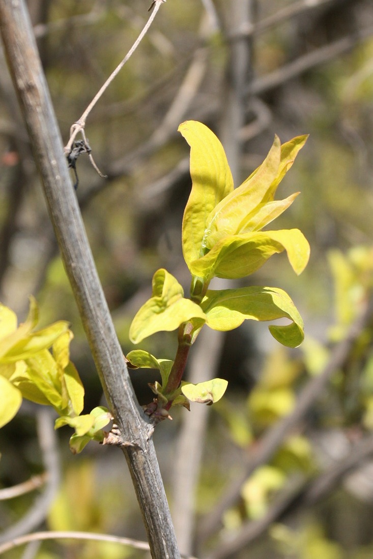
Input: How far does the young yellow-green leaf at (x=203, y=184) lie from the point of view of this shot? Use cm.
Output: Approximately 17.0 cm.
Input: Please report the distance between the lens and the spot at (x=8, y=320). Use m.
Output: Approximately 0.161 m.
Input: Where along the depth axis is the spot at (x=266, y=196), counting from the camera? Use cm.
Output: Approximately 17.3 cm.
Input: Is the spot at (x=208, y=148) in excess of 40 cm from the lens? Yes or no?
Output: No.
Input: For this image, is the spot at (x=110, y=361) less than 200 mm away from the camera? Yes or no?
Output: Yes.
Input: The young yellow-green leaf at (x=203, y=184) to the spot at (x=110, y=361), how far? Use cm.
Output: Approximately 4.5 cm.
